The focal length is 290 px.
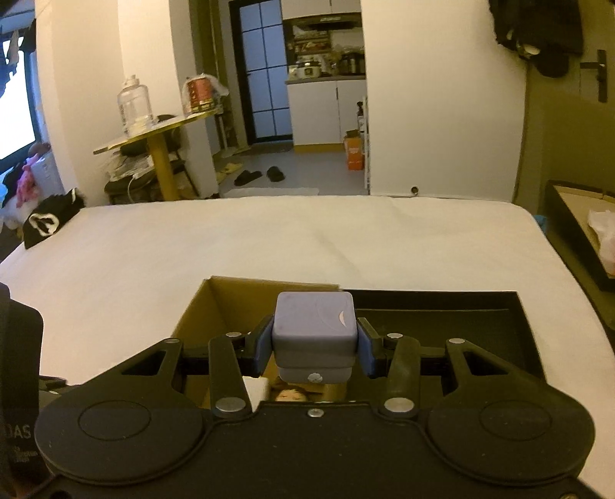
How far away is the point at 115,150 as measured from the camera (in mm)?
1341

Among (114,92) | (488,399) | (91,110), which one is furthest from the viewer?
(114,92)

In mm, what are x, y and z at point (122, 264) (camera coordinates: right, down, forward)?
(-405, 24, 505)

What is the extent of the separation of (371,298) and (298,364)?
235mm

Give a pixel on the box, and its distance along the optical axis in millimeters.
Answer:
[200,311], 266 millimeters

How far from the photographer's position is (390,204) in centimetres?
60.5

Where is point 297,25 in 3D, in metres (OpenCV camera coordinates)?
(-0.172, -2.188, 2.109)

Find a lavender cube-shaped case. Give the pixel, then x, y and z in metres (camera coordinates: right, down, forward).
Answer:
(313, 326), at (-0.001, 0.030, 0.113)

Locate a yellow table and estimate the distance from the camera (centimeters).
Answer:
(153, 130), 70.0 centimeters

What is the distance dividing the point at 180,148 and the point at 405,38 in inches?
53.45

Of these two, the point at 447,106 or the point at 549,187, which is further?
the point at 447,106

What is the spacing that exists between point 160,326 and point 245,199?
420 mm

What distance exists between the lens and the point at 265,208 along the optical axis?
644 mm

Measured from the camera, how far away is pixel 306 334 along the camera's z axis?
110mm

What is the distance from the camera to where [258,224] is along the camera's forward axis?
580mm

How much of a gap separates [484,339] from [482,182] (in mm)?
1385

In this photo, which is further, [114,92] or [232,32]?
[232,32]

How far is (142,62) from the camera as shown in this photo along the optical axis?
123.3 cm

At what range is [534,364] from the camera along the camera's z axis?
8.84 inches

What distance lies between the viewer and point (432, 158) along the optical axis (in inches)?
53.39

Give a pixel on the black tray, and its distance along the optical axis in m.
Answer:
(480, 307), 0.318 m
